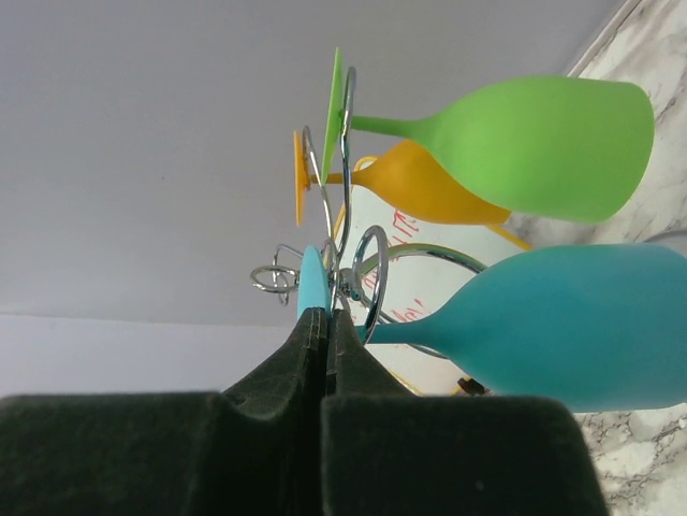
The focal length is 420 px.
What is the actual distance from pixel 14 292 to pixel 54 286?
0.090m

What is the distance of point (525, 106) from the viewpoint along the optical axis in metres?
0.216

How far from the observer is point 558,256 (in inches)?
7.31

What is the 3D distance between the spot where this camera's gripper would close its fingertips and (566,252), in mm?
115

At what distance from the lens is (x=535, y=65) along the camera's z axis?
0.519 m

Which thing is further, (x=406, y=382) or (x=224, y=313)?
(x=224, y=313)

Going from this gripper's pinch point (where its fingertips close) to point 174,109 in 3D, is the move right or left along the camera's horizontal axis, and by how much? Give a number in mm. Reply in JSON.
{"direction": "left", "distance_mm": 206}

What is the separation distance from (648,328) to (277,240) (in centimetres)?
66.5

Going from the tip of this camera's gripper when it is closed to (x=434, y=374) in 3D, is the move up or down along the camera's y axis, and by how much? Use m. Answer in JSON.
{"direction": "down", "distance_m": 0.160}

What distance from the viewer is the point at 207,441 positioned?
32 millimetres

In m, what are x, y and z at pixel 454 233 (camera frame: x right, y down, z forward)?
(0.130, -0.033, 0.506)

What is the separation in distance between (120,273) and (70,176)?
0.280 meters

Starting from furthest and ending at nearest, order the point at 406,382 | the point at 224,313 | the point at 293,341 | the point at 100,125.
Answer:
1. the point at 224,313
2. the point at 406,382
3. the point at 100,125
4. the point at 293,341

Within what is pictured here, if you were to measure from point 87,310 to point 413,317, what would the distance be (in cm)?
76.2

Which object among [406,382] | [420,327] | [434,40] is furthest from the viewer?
[406,382]

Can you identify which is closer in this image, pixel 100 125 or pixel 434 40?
pixel 434 40

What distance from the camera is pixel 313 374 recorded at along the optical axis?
0.085 metres

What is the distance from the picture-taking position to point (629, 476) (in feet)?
1.294

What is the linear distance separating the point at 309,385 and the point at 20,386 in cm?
109.9

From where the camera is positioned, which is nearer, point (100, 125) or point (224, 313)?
point (100, 125)

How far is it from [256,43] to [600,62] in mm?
394

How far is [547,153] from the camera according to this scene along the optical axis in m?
0.214

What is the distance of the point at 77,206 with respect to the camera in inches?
25.32

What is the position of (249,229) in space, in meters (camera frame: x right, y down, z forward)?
(-0.171, -0.055, 0.739)

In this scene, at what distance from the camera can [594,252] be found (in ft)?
0.619

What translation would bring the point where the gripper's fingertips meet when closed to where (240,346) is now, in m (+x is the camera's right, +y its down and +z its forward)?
(-0.267, 0.201, 0.936)

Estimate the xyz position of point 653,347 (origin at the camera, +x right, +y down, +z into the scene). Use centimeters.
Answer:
(12.1, 3.4, 16.4)
